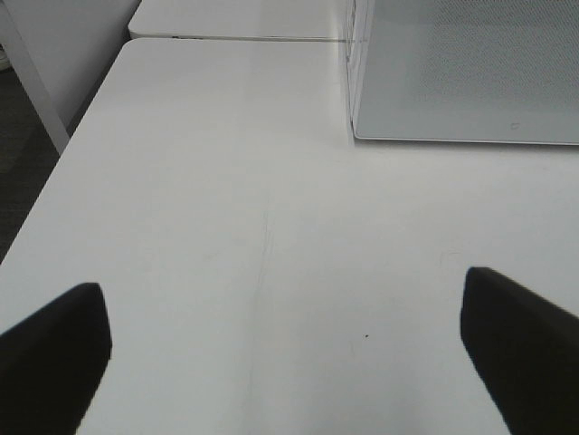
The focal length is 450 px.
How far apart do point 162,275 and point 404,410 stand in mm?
235

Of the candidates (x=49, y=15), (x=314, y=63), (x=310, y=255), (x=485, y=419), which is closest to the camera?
(x=485, y=419)

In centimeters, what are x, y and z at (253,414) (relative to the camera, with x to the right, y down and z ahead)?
(-2.5, 16.0, 33.2)

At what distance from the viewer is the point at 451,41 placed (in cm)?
42.5

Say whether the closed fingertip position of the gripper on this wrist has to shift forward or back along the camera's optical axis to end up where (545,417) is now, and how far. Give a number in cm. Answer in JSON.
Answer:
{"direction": "back", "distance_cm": 3.2}

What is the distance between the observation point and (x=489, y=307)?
108mm

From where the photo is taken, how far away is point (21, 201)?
1.491 meters

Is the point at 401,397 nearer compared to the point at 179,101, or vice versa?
the point at 401,397

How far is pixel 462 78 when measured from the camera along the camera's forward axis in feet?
1.488

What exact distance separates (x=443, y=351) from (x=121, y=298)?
0.913 feet

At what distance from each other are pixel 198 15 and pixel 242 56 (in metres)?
0.155

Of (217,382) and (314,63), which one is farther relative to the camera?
(314,63)

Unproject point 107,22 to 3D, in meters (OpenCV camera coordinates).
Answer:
(-0.276, -0.267, 0.688)

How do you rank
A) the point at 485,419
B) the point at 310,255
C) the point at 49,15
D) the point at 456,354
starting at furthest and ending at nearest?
the point at 49,15 → the point at 310,255 → the point at 456,354 → the point at 485,419

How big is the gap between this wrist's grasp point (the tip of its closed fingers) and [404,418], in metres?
0.260

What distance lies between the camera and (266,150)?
52.9 centimetres

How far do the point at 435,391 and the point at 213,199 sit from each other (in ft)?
0.907

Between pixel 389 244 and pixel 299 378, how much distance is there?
0.156 metres

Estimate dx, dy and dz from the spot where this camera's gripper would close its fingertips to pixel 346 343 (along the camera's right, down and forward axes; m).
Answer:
(0.048, 0.088, 0.248)

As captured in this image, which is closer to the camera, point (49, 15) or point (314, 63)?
point (49, 15)

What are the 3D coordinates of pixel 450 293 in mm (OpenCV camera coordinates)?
(144, 85, 398)

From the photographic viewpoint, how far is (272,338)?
0.373 meters

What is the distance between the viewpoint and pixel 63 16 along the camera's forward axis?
1.883 feet

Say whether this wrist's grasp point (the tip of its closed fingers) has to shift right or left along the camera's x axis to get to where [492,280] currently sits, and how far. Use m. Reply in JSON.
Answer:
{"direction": "right", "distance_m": 0.049}

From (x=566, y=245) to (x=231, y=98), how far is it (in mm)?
422

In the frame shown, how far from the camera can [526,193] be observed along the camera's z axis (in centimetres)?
47.6

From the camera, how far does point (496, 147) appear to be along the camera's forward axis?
52.4 centimetres
